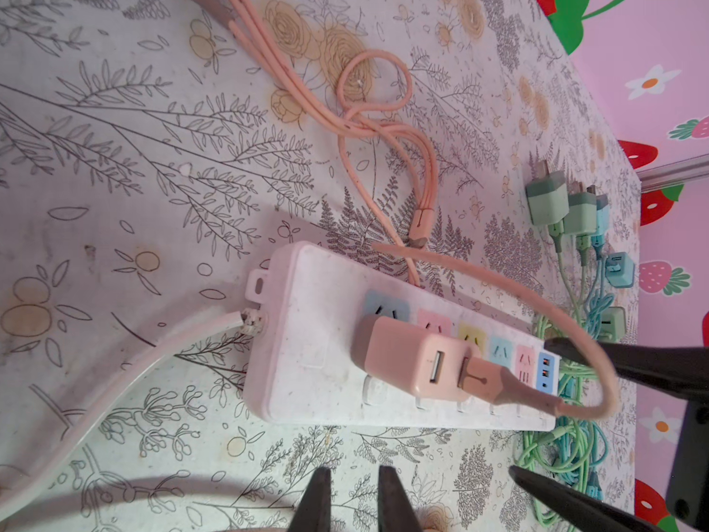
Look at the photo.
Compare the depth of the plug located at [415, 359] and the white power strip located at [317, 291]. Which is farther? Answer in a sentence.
That would be the white power strip.
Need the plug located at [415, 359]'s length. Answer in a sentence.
My estimate is 5.4 centimetres.
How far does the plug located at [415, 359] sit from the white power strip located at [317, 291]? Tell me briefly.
Roughly 5.4 centimetres in a straight line.
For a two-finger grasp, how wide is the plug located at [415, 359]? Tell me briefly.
2.5 centimetres
